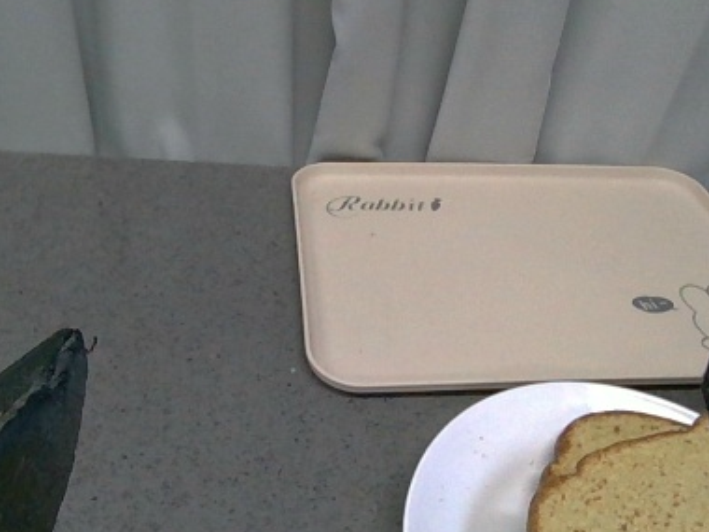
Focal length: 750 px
nearest to cam (the plate at (471, 510)|the spot at pixel (683, 10)) - the plate at (471, 510)
measured depth of the spot at pixel (642, 94) - 0.661 m
closest between the spot at pixel (222, 398) and the spot at pixel (277, 180) - the spot at pixel (222, 398)
the spot at pixel (521, 198) to the spot at pixel (51, 236) straight line - 0.401 m
depth separation the spot at pixel (515, 318) to the spot at pixel (521, 198) - 0.133 m
the spot at pixel (51, 236) depth from viewpoint - 0.567 m
true distance the plate at (471, 510) to the spot at pixel (642, 94) - 0.435 m
